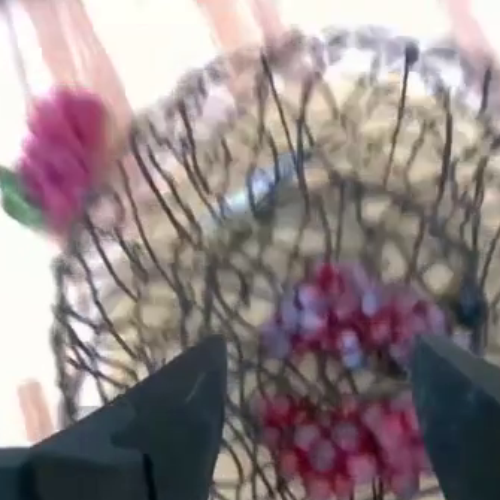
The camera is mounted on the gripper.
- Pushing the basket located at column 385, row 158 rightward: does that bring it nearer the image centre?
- No.
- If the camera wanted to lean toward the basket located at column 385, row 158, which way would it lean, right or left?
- Right.
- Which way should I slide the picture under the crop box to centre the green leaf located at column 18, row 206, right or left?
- Right.
